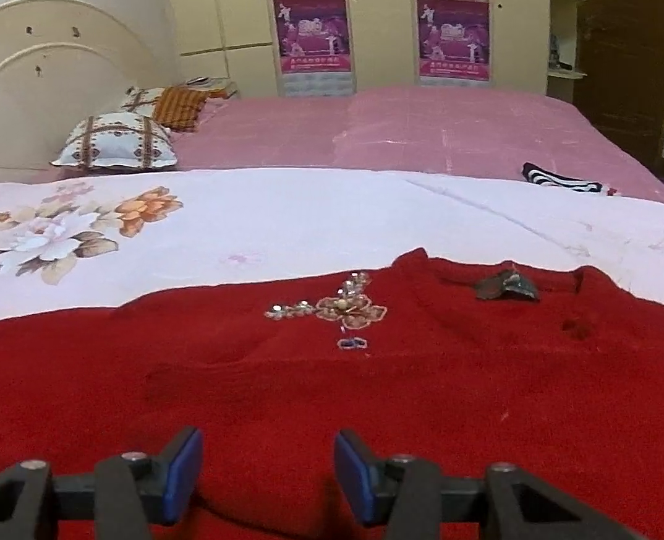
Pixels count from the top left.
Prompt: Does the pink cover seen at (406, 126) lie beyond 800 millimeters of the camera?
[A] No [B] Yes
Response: B

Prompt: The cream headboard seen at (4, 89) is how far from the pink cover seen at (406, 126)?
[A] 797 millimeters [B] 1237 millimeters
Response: B

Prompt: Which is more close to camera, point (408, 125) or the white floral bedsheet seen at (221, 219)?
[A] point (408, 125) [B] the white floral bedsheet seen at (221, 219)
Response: B

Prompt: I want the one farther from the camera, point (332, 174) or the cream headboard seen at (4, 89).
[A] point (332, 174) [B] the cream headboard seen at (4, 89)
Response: B

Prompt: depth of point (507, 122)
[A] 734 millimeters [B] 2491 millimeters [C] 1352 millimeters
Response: C

